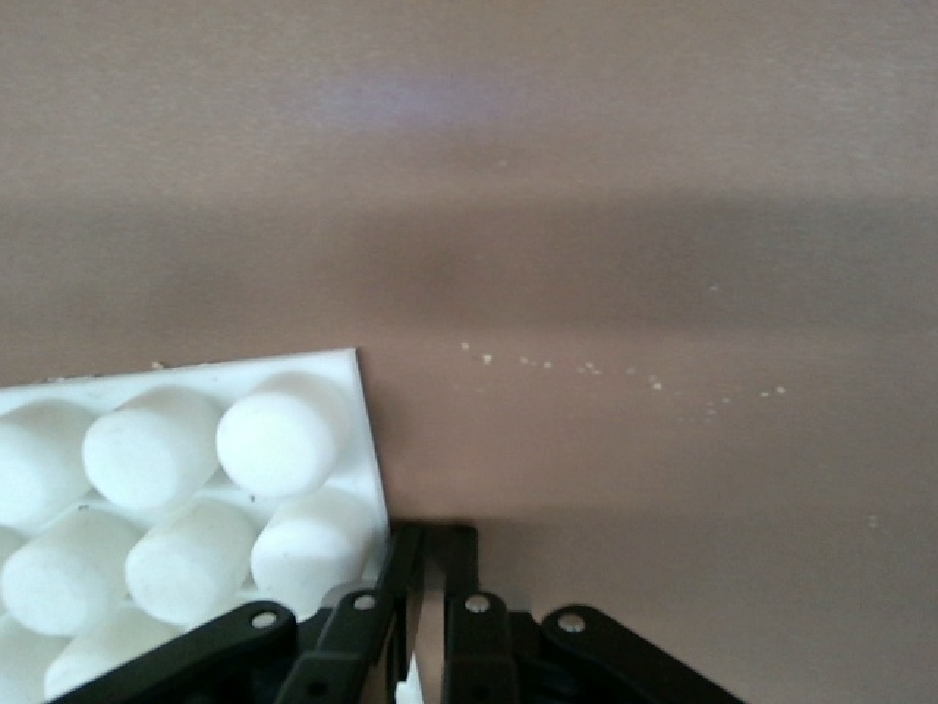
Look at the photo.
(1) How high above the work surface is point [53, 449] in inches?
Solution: Approx. 0.6 in.
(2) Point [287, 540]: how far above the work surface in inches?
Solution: Approx. 0.9 in.
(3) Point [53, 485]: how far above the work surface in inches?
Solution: Approx. 0.7 in.
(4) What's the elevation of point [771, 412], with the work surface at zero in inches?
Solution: Approx. 0.0 in.
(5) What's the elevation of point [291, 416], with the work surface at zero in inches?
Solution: Approx. 0.8 in.
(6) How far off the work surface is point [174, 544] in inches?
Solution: Approx. 0.9 in.
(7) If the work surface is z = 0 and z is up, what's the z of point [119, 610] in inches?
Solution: Approx. 0.8 in.
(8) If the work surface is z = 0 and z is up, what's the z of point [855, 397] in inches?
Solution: Approx. 0.0 in.
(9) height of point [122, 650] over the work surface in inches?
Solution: Approx. 1.0 in.
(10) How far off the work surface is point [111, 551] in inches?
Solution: Approx. 0.7 in.
